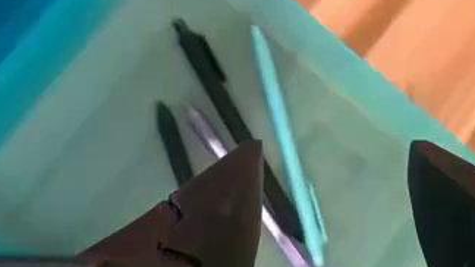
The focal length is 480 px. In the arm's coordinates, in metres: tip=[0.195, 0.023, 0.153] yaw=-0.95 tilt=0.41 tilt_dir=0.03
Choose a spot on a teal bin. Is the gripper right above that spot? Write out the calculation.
Teal bin: pixel (41, 167)
Where the gripper would land: (250, 111)
Offset right in the picture ~ -0.112 m
Offset up in the picture ~ -0.027 m
Picture right, in the arm's axes = (cos(yaw), sin(yaw)) = (cos(-0.95), sin(-0.95)) = (0.582, -0.813)
Picture up, in the arm's axes = (-sin(yaw), cos(yaw)) = (0.813, 0.582)
Move = offset right * picture right + offset up * picture up = -0.112 * (0.582, -0.813) + (-0.027) * (0.813, 0.582) = (-0.087, 0.075) m
Goal = tip + move = (0.195, 0.023) + (-0.087, 0.075) = (0.108, 0.098) m
Distance to move = sqrt((-0.087)**2 + 0.075**2) = 0.115 m
Lined up (within 0.02 m)? 0.115 >= 0.02, so no
